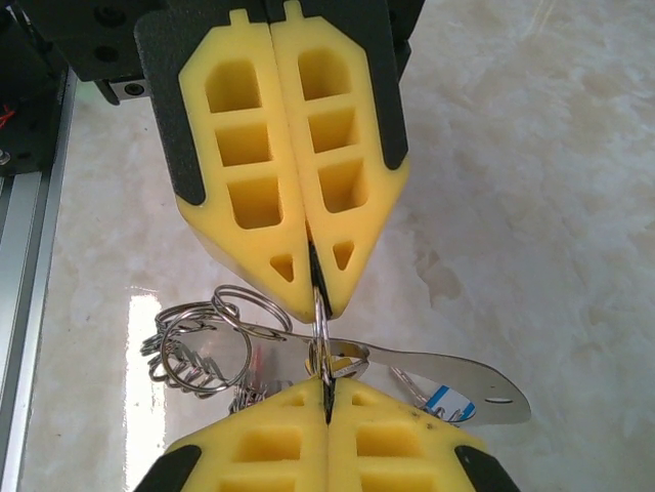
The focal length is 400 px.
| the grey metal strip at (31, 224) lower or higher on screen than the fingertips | higher |
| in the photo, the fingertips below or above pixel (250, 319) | below |
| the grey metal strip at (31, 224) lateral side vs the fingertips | left |
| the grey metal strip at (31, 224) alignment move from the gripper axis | left: 232mm, down: 45mm |
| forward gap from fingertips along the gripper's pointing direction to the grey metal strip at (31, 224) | 222mm |
